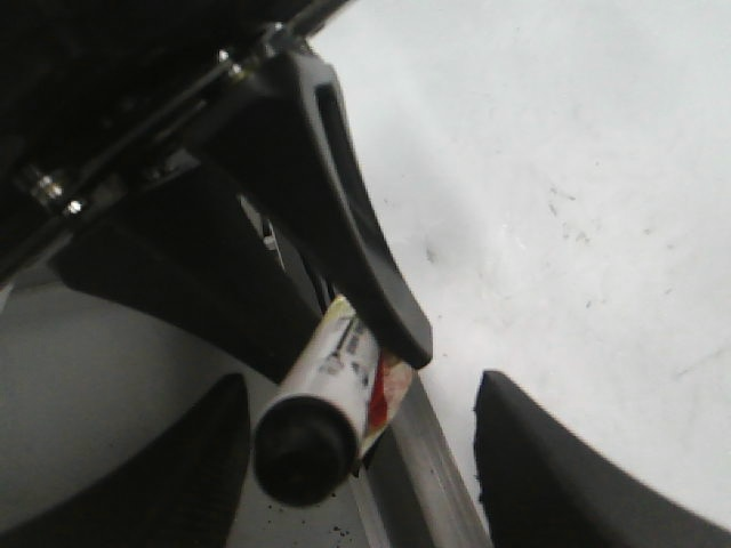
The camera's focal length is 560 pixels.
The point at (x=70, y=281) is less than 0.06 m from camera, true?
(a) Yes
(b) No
b
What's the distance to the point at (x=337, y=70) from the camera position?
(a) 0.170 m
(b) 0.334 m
b
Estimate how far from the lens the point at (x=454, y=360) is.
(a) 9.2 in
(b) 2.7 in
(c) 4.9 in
a
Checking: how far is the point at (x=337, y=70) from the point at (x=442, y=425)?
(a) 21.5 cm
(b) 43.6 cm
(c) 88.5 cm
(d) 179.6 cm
a
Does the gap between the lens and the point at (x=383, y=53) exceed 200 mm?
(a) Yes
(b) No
a
